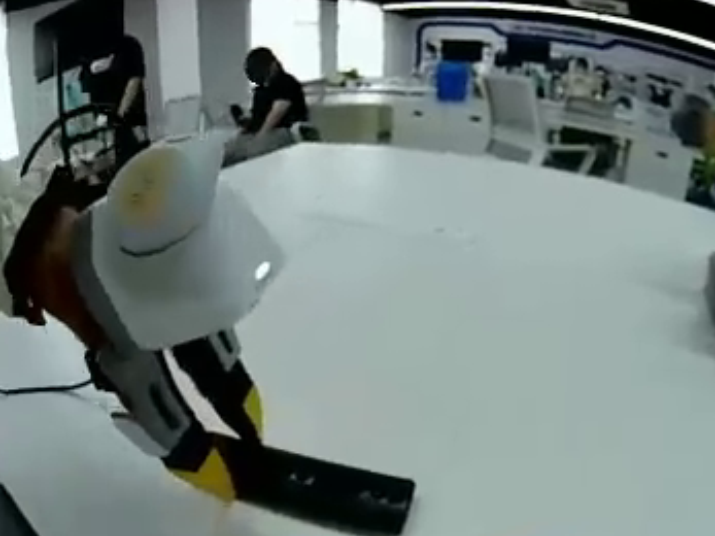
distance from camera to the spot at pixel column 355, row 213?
70.8 centimetres
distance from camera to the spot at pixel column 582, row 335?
37.8 centimetres
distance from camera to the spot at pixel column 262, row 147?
247.0 centimetres
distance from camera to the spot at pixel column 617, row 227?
65.3 centimetres
